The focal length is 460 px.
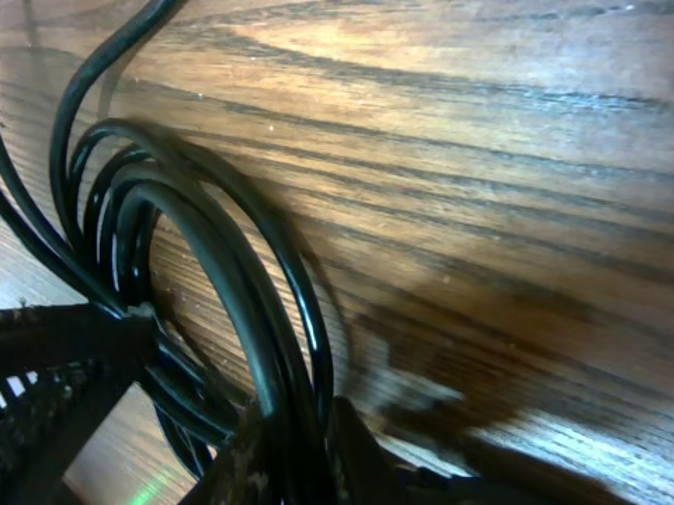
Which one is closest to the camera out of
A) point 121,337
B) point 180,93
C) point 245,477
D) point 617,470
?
point 245,477

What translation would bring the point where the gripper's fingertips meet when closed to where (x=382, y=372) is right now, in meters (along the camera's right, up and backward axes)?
(0.016, 0.007, -0.010)

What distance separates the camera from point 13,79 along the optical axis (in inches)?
5.97

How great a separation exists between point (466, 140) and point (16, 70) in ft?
0.513

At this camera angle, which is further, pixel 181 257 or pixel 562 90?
pixel 181 257

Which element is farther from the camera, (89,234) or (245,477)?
(89,234)

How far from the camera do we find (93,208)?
13.9cm

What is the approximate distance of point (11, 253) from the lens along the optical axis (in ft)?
0.744

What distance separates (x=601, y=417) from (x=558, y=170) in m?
0.043

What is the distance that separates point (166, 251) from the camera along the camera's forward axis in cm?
13.7

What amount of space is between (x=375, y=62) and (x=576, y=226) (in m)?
0.041

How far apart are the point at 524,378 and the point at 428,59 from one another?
0.190 feet

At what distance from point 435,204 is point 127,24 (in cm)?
8.5

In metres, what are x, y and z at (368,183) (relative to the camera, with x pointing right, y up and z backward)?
(0.006, 0.013, -0.087)

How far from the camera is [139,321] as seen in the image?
5.54 inches

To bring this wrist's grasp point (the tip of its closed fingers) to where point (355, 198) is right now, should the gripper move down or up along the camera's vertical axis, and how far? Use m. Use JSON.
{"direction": "up", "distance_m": 0.045}

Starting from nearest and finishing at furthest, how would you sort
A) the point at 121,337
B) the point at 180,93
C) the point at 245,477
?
the point at 245,477 → the point at 180,93 → the point at 121,337

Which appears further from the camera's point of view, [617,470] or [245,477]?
[617,470]

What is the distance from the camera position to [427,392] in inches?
3.91

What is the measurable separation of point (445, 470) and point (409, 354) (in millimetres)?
31

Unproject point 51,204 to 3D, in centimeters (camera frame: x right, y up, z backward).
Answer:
(-11.2, 1.9, -17.2)

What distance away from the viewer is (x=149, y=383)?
5.88 inches

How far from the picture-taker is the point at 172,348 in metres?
0.152

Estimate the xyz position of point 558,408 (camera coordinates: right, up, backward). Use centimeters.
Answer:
(3.9, -2.8, -8.3)

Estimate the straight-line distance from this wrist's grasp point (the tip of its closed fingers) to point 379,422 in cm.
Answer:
2.5

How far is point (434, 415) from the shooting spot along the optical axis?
101 mm

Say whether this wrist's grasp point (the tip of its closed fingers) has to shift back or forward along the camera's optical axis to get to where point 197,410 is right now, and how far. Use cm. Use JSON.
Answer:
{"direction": "forward", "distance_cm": 5.2}
